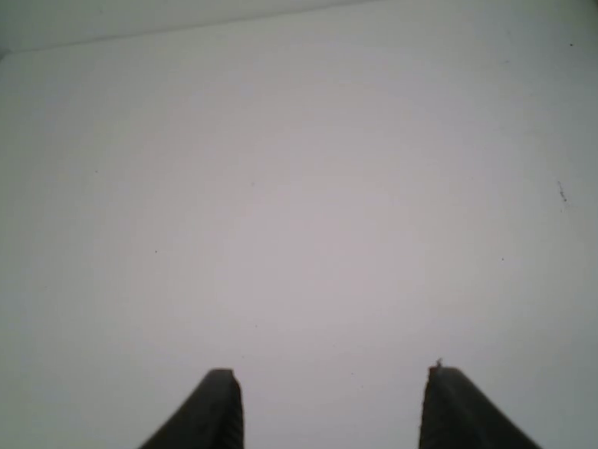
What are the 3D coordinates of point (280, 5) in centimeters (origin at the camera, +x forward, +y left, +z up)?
(55.5, 1.5, 17.3)

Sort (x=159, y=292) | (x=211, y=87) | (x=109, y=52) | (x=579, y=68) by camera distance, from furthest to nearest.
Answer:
(x=109, y=52)
(x=211, y=87)
(x=579, y=68)
(x=159, y=292)

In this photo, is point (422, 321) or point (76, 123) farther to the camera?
point (76, 123)

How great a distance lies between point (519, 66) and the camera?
1.445ft

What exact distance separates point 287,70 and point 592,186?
227 millimetres

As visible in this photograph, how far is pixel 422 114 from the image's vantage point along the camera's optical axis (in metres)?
0.418

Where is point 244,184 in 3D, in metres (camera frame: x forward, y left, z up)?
(0.396, 0.031, 0.023)

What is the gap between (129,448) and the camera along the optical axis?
0.905ft

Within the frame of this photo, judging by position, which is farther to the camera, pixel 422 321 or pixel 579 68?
pixel 579 68

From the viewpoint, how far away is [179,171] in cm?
41.7

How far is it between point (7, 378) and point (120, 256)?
0.082m

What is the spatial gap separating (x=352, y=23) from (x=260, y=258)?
252 mm

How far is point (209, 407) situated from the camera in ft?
0.323

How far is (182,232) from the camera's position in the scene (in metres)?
0.373

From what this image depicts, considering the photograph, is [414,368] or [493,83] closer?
[414,368]

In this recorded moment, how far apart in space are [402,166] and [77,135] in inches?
8.80

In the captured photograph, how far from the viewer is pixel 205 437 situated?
3.55 inches

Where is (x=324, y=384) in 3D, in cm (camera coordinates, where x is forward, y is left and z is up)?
(28.3, -1.1, -6.6)

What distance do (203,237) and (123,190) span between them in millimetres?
74

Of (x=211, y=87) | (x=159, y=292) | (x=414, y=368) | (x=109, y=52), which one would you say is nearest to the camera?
(x=414, y=368)

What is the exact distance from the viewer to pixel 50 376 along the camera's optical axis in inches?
12.28

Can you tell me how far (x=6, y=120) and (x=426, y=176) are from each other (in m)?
0.308

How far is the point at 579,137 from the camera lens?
1.234 feet
